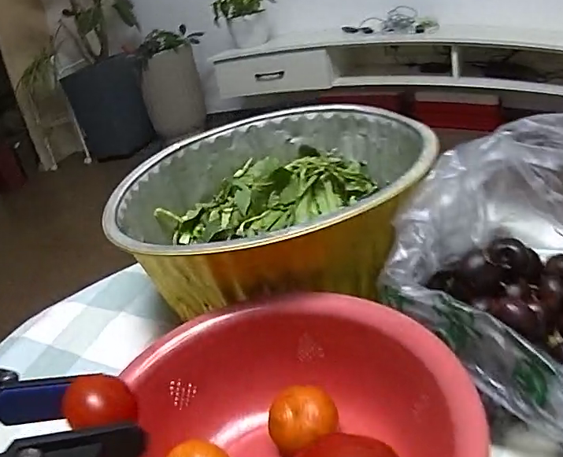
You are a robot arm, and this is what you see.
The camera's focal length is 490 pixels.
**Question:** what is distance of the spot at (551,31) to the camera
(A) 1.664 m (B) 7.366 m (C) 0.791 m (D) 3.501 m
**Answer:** A

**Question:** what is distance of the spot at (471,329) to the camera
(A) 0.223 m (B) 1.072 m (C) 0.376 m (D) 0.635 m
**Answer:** A

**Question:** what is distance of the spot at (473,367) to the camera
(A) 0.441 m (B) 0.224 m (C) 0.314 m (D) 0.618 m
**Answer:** B

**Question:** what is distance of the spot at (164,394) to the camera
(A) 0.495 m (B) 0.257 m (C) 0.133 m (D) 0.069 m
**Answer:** B

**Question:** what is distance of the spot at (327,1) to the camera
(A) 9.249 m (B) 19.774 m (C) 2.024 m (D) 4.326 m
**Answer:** C

